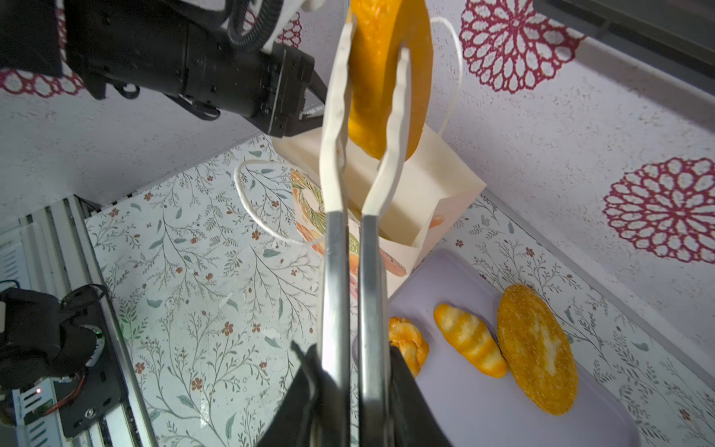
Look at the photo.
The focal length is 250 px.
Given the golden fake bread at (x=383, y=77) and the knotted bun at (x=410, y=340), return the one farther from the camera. The knotted bun lies farther out.
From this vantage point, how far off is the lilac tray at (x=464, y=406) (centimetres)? Approximately 37.8 cm.
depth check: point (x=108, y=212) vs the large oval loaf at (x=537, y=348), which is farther Point (x=108, y=212) sits farther back.
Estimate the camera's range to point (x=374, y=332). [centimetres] It's 7.5 cm away.
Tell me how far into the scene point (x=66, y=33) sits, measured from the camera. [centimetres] It's roughly 14.0 cm from the lens.
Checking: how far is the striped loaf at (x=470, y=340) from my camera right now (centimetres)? 39.3 cm, roughly.
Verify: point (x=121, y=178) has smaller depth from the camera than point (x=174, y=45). nope
